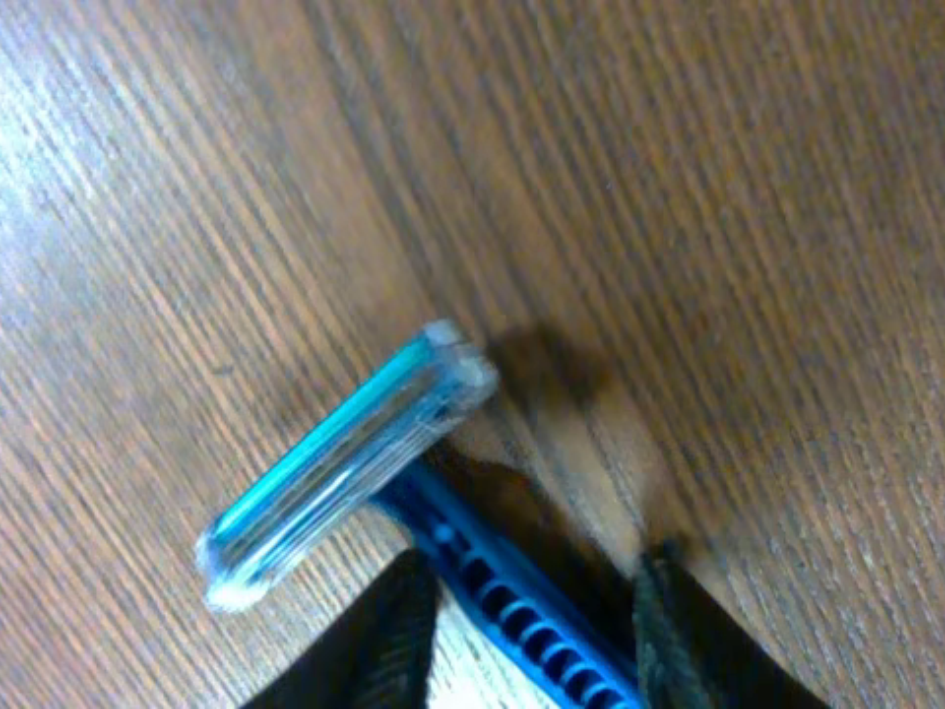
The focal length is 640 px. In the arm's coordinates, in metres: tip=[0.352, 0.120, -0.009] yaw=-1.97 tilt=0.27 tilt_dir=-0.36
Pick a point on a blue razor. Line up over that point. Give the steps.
Blue razor: pixel (355, 463)
Where the gripper would land: (531, 581)
Error right in the picture ≈ -0.024 m
Error up in the picture ≈ 0.020 m
Picture right, in the arm's axes = (cos(yaw), sin(yaw)) = (cos(-1.97), sin(-1.97)) = (-0.389, -0.921)
Picture up, in the arm's axes = (-sin(yaw), cos(yaw)) = (0.921, -0.389)
Move = error right × picture right + error up × picture up = -0.024 × (-0.389, -0.921) + 0.020 × (0.921, -0.389) = (0.028, 0.014) m
Target = tip + move = (0.352, 0.120) + (0.028, 0.014) = (0.380, 0.134) m
Length of the move = √(0.028² + 0.014²) = 0.031 m
Lined up to begin with (within 0.02 m)? 0.031 ≥ 0.02, so no
